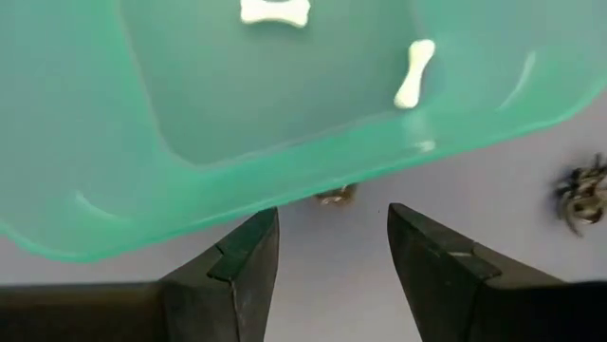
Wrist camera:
If you cut the photo in half but wanted to keep the small dark trinket located at column 582, row 195, which half would you keep, left or right? Answer: right
Scanning the image like a line of Arabic text, which would you come to first, the small dark trinket located at column 582, row 195 or the white bone located at column 422, row 47? Answer: the small dark trinket
